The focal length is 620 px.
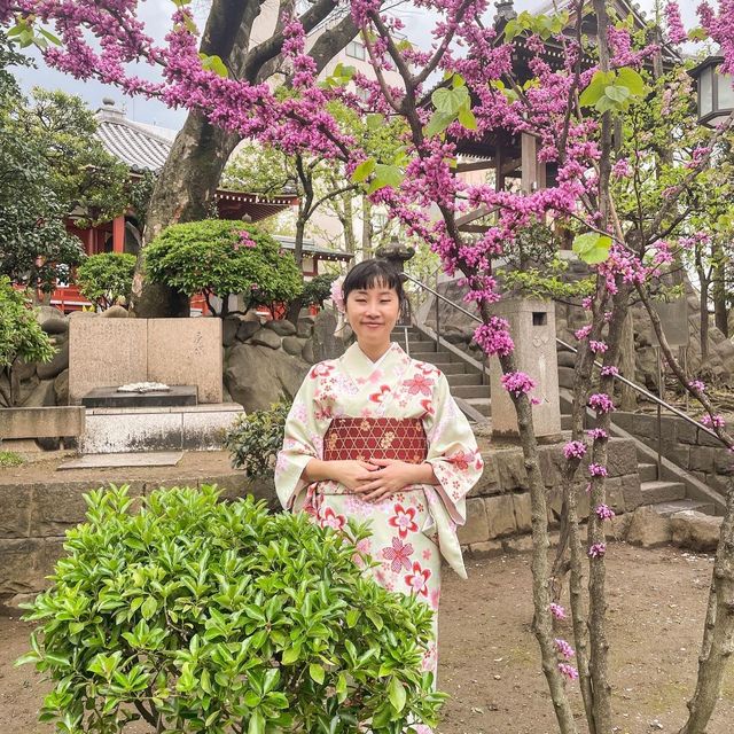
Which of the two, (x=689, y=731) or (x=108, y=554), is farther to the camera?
(x=689, y=731)

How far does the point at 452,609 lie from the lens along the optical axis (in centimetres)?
476

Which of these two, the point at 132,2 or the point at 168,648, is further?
the point at 132,2

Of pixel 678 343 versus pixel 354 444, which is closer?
pixel 354 444

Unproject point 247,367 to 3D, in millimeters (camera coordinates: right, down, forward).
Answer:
(-1687, 8, 8703)

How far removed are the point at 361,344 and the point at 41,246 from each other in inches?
326

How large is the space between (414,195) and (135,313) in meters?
7.48

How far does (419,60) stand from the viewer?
2.95 metres

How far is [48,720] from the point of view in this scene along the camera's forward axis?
163cm

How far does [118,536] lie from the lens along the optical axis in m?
1.89

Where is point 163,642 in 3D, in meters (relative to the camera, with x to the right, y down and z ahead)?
(-0.52, 0.71, 1.58)

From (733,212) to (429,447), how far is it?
5.27 m

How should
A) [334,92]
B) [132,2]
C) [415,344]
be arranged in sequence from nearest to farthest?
[334,92] < [132,2] < [415,344]

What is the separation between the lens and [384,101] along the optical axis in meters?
2.70

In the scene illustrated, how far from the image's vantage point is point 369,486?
88.6 inches

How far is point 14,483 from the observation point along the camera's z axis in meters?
4.57

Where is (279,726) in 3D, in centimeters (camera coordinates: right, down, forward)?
(-22, 88, 152)

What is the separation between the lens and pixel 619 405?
1100 cm

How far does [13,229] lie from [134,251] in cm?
1070

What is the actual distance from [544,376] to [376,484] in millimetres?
5232

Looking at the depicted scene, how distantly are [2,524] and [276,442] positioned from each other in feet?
6.75

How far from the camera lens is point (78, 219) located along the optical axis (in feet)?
50.4

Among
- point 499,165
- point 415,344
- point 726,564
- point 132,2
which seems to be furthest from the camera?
point 499,165
